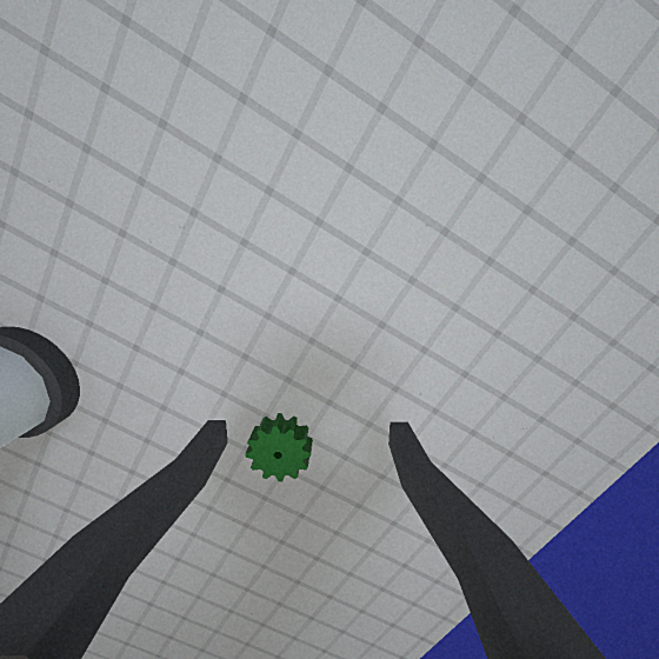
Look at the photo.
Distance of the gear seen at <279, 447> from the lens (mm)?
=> 236 mm.
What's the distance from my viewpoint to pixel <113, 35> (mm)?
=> 179 mm.
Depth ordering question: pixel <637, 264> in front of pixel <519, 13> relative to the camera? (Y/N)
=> N.
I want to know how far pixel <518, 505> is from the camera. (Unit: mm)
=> 268 mm.
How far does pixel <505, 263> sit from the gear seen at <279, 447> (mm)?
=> 217 mm.
